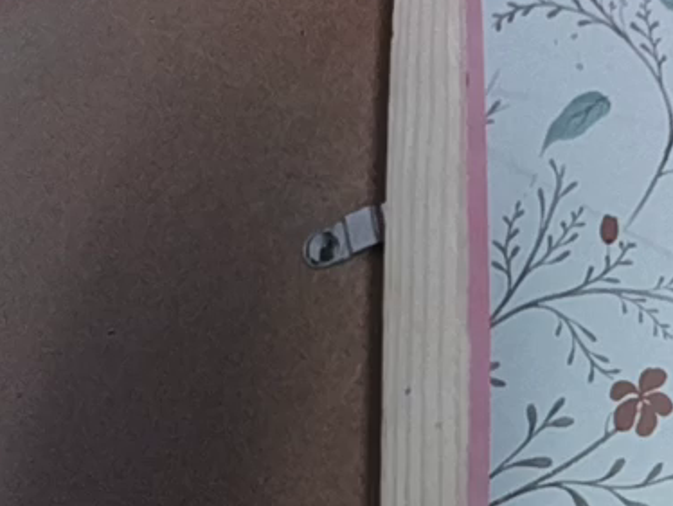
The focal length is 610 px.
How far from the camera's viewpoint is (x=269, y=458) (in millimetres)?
113

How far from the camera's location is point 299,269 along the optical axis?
0.122m

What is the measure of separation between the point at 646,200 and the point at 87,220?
0.501ft

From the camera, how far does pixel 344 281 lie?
0.116 m

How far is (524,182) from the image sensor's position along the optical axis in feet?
0.547

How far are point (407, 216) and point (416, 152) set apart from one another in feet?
0.041

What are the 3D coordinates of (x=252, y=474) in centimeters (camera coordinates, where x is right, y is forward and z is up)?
(-1.7, 11.4, -4.3)

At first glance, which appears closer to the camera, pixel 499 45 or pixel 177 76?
pixel 177 76

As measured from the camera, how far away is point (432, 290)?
101mm

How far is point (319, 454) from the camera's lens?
0.109 metres

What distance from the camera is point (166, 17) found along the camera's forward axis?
165mm

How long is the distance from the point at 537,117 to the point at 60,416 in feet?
0.506

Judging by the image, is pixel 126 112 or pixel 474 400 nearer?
pixel 474 400

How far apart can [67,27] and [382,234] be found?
0.466 ft

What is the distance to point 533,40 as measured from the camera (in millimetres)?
177

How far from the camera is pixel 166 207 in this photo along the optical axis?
143 mm

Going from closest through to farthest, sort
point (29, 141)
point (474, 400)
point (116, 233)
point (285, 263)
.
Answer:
1. point (474, 400)
2. point (285, 263)
3. point (116, 233)
4. point (29, 141)

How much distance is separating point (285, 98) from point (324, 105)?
0.011 m

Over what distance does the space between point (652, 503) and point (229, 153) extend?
138mm

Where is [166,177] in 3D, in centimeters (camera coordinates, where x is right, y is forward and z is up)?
(-4.2, 14.6, 1.9)

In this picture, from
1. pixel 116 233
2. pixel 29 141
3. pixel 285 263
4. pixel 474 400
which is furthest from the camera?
pixel 29 141

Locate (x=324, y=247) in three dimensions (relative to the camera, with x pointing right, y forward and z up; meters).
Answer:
(-0.002, 0.121, 0.001)

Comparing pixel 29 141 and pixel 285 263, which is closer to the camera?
pixel 285 263
